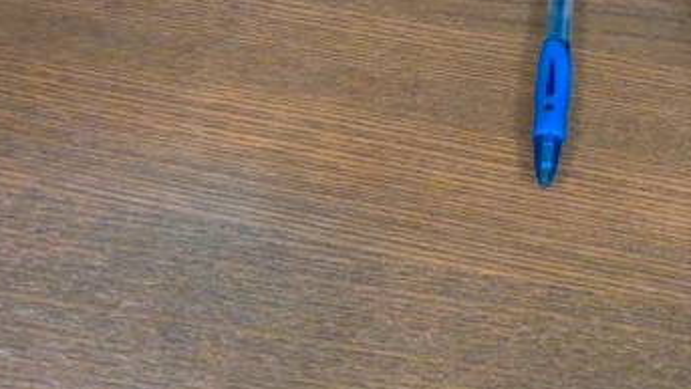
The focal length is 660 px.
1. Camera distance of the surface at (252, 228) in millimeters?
210 millimetres
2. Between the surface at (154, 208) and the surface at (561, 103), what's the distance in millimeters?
136 millimetres
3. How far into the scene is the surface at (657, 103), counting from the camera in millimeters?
221 millimetres
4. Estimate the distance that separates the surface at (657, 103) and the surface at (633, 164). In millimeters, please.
28 millimetres
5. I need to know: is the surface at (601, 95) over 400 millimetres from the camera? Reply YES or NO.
NO
